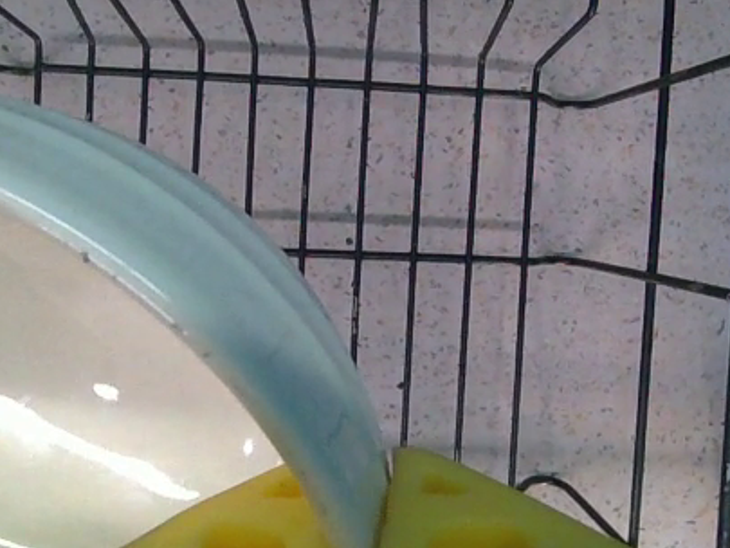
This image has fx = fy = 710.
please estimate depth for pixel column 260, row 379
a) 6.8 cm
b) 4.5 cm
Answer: a)
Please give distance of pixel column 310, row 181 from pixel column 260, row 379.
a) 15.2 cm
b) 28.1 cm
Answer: b)
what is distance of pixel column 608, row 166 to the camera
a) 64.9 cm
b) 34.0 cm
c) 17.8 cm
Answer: b)
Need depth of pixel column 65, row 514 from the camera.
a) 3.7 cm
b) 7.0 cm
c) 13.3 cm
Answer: c)
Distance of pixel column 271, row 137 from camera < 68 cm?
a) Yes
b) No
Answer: a)
